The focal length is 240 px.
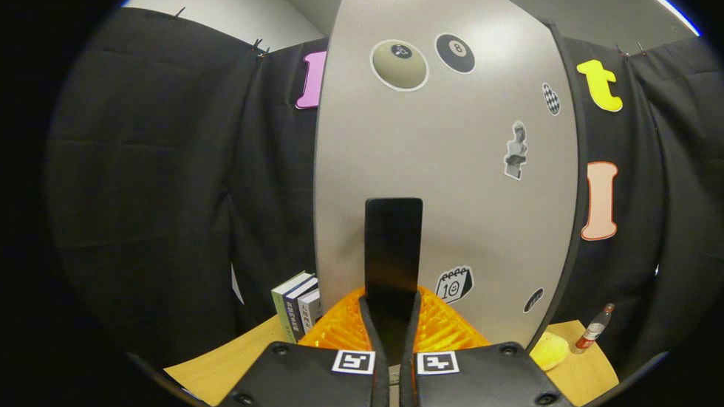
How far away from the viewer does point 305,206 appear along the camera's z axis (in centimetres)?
70.7

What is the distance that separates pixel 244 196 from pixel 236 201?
4.7 centimetres

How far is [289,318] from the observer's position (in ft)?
0.400

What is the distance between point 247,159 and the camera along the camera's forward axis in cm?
76.8

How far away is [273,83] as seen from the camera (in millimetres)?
734

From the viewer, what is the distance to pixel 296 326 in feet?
0.403

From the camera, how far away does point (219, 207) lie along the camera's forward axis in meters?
0.778

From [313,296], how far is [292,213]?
0.627 m

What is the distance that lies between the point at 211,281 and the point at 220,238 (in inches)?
7.50

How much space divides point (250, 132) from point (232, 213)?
332 mm

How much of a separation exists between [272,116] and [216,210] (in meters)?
0.429

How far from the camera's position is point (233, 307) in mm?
763

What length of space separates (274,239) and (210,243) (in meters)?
0.260

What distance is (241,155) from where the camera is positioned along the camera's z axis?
0.778 meters

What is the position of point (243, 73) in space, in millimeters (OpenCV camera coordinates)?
(-488, -557, 728)

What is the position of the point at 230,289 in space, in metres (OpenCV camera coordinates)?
(-0.513, 0.373, 0.769)

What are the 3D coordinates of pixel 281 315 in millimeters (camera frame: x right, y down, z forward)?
(-49, 75, 123)

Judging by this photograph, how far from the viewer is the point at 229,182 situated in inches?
31.47
